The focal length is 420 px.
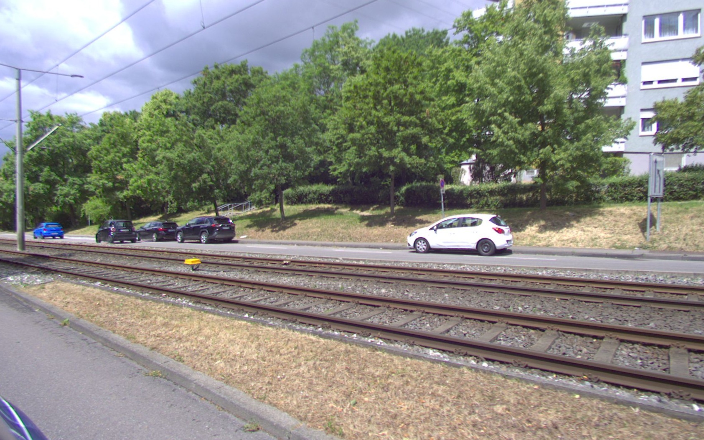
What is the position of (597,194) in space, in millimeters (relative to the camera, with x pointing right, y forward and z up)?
(12710, 21602, 1313)

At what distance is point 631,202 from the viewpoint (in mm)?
17827

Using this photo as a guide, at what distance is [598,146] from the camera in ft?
53.5

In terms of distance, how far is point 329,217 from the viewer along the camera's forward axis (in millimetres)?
27564

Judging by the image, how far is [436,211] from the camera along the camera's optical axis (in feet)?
76.9

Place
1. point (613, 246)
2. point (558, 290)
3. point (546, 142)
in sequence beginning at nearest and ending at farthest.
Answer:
point (558, 290)
point (613, 246)
point (546, 142)

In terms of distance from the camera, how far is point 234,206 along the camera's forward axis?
50.7 m

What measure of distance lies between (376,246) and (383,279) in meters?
10.2

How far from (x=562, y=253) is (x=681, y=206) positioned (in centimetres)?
581

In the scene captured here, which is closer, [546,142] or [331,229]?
[546,142]

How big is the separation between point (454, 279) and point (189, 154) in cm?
2713

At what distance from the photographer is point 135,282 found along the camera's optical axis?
9.48 meters

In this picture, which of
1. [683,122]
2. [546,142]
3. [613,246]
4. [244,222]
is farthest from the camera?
[244,222]

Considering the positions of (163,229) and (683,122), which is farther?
(163,229)

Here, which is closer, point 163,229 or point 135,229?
point 135,229

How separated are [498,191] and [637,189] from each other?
6.74 metres

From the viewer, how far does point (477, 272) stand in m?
9.83

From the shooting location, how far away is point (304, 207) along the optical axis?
3632 centimetres

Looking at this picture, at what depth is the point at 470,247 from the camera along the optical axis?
49.7ft

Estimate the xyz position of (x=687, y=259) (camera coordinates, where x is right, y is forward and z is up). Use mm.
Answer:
(10198, 12690, -1155)

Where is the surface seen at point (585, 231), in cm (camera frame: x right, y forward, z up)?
(936, 1669, -44)

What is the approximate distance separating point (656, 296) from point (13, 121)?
29751 mm

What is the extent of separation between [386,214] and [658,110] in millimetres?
14850
